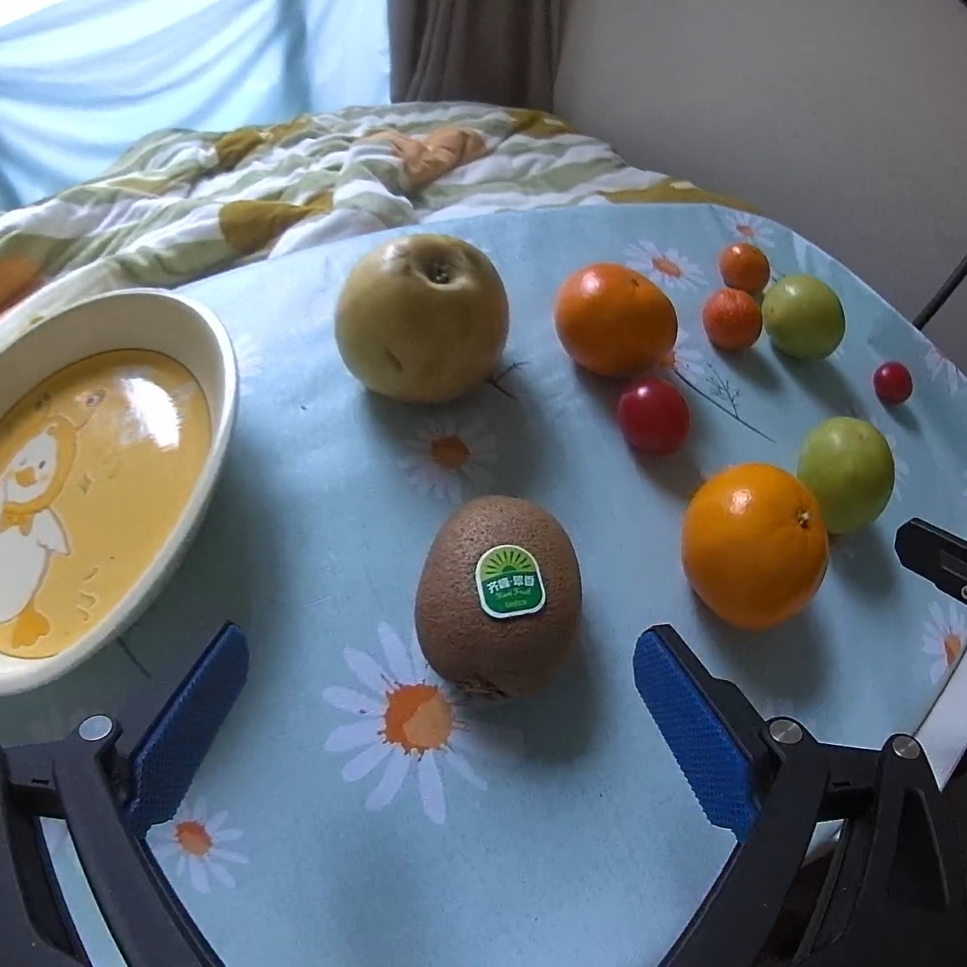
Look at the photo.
From the image, the width of the kiwi is estimated at 4.7 centimeters.
As the crow flies, the cream bowl at [133, 319] to the kiwi at [497, 633] is 22.4 centimeters.
